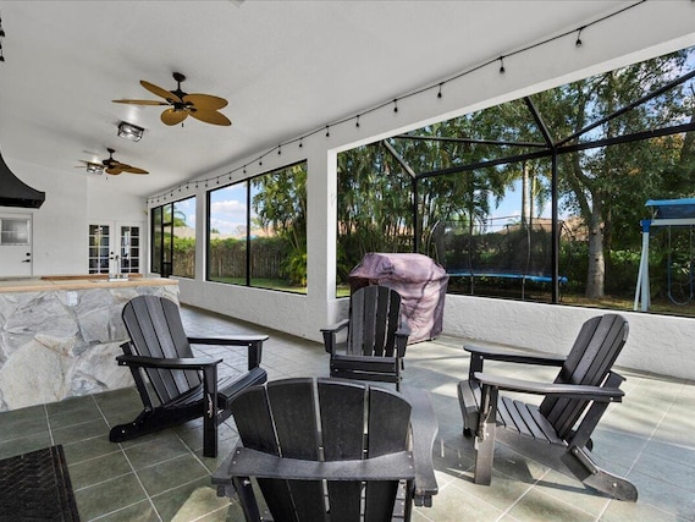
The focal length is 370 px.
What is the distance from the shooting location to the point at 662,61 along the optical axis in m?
4.84

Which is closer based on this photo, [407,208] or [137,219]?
[407,208]

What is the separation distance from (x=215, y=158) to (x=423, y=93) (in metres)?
4.36

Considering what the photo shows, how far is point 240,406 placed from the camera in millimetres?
1139

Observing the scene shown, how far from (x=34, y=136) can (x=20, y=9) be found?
4.23 m

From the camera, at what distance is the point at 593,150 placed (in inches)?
201

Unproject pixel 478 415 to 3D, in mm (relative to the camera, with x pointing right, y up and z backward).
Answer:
(725, -854, -2044)

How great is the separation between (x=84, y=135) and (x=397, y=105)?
5100 mm

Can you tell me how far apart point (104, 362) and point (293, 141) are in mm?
3826

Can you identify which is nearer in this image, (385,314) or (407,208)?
(385,314)

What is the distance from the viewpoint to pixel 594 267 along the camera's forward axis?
5.04 m

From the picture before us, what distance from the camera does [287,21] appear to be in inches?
113

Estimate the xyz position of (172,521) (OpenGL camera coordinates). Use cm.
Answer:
(-81, -120, -170)

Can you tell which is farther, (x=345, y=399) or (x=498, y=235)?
(x=498, y=235)

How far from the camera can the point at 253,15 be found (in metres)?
2.81

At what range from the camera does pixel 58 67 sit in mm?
3773

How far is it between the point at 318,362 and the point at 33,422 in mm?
2491

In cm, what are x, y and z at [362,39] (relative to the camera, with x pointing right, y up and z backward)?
(12, 185, -308)

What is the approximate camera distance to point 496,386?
1.93 m

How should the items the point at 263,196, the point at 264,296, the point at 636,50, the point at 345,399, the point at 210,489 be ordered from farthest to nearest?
the point at 263,196
the point at 264,296
the point at 636,50
the point at 210,489
the point at 345,399

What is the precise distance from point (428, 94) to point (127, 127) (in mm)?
3798

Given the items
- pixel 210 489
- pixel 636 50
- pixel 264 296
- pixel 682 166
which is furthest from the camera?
pixel 264 296

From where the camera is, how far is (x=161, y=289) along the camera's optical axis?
388 cm
